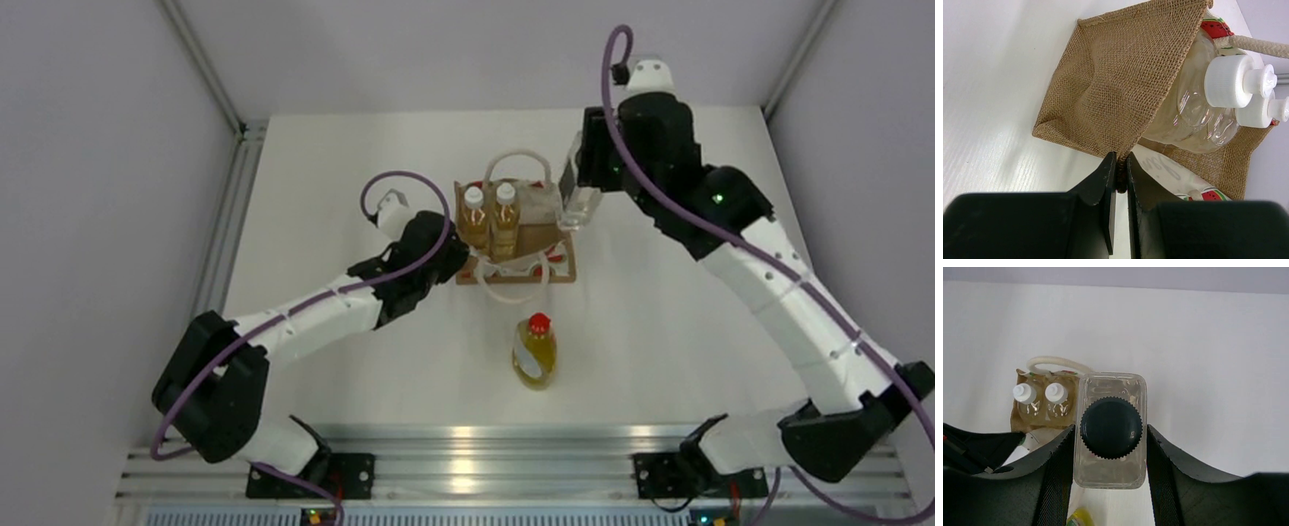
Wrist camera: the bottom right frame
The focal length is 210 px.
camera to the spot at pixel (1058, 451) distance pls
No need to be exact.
0.10m
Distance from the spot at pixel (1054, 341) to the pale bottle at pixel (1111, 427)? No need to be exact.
0.50m
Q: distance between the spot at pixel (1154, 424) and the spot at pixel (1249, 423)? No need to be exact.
0.21m
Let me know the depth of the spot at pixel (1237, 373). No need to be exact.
0.49m
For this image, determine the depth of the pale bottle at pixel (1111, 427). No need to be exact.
0.12m
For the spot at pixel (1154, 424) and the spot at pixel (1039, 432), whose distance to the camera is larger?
The spot at pixel (1154, 424)
